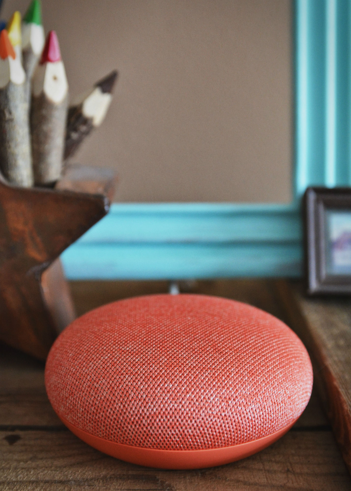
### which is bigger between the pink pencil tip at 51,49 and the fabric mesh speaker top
The fabric mesh speaker top

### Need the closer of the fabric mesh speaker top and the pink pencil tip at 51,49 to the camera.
The fabric mesh speaker top

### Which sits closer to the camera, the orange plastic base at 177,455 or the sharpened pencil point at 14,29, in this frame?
The orange plastic base

